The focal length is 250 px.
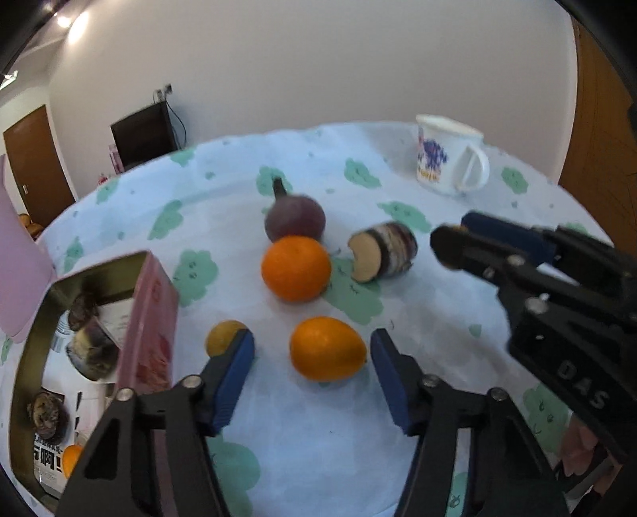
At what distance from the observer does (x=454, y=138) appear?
22.5 centimetres

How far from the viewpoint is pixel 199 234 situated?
0.771ft

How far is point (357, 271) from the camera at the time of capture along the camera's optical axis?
0.590 feet

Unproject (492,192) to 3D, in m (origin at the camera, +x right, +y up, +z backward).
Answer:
(0.275, 0.122, -0.282)

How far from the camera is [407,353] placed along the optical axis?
0.136m

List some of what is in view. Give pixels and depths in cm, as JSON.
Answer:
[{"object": "pink tin", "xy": [149, 318], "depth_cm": 12.3}, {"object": "small orange fruit", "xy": [325, 350], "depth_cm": 11.4}, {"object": "small yellow-brown fruit", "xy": [224, 336], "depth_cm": 12.8}, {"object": "purple round fruit", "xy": [294, 218], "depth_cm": 17.7}]

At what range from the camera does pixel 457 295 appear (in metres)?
0.165

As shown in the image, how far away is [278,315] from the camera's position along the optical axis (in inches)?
6.39

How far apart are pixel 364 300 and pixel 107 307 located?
0.746 ft

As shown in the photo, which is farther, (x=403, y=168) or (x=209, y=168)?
(x=403, y=168)

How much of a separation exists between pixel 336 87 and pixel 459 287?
3.942 ft

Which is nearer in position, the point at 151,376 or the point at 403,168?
the point at 151,376

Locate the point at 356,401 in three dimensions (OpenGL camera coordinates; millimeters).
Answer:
(24, -71, -118)

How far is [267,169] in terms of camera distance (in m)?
0.304

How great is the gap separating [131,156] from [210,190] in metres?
1.929

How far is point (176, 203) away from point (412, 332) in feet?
0.981

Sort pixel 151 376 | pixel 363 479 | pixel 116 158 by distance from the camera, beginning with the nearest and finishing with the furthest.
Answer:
pixel 363 479 → pixel 151 376 → pixel 116 158

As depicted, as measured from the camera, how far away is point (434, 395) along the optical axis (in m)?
0.066
